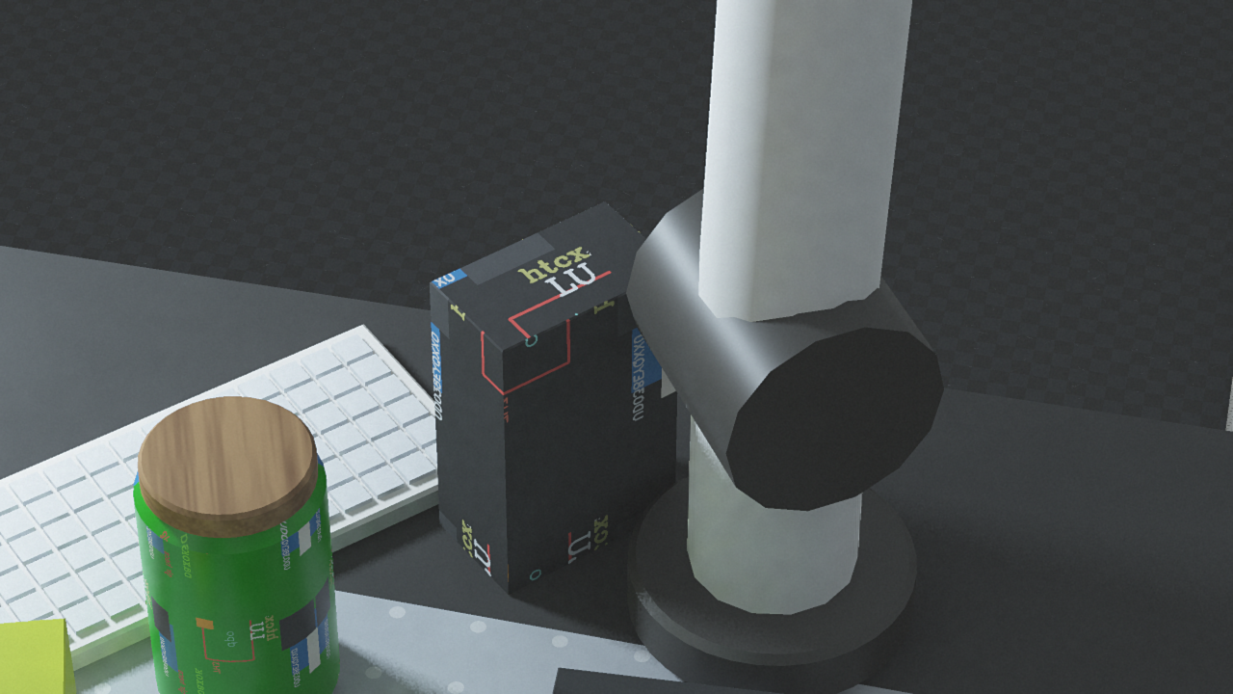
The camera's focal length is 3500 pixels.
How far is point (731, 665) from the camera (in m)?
1.680
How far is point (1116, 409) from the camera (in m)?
3.187
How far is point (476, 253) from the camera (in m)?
3.344
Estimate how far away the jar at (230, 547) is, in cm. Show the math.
Real size ≈ 8.7 cm
Edge pixels: (141, 554), (330, 541)
Size in the image = sqrt((330 - 141)^2 + (554 - 541)^2) = 189 px
Distance from the camera = focal length * real size / size in the image = 3500 * 8.7 / 189 = 161.1 cm
